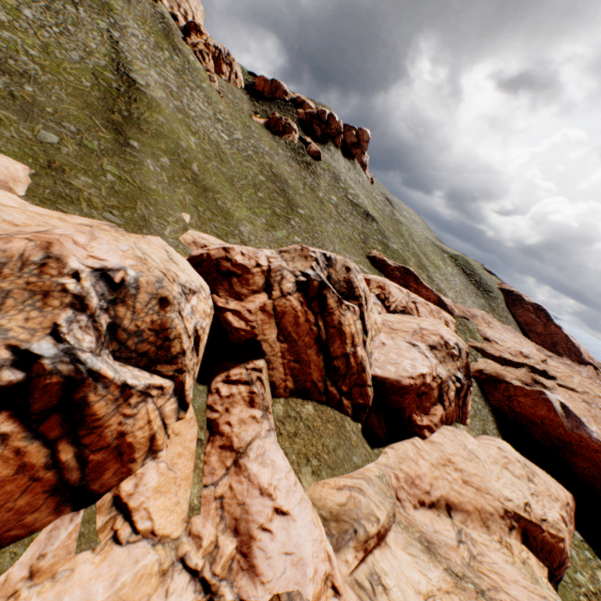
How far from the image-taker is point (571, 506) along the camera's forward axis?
96.1 ft

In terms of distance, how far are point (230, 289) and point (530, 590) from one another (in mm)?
24906

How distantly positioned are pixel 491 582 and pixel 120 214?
106ft

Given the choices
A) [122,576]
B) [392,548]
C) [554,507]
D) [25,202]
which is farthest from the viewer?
[554,507]

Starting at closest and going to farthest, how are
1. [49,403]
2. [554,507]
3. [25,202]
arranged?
[49,403] < [25,202] < [554,507]

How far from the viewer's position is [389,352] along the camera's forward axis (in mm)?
27734

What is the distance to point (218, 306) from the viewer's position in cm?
1914

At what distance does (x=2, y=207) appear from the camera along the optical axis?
1505 cm

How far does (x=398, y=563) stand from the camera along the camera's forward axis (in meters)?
15.9

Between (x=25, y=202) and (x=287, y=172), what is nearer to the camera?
(x=25, y=202)

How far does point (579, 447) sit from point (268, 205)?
151 ft

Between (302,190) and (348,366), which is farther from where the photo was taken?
(302,190)

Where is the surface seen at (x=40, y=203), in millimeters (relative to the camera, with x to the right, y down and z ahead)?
(-16012, -5994, 18531)

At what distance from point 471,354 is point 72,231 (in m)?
48.9

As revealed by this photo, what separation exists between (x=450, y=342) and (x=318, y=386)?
636 inches

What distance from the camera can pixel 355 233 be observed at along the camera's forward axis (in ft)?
166

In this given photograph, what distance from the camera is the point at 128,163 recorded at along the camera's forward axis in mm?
25047

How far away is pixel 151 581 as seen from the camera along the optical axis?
10.8 m

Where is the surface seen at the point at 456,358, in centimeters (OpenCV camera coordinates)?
(1519, 561, 2919)

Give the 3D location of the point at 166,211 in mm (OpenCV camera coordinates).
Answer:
(-11084, -7351, 24891)

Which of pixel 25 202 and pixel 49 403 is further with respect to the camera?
pixel 25 202

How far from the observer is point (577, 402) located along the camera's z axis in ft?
123

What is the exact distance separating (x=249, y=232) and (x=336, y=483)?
23227 millimetres
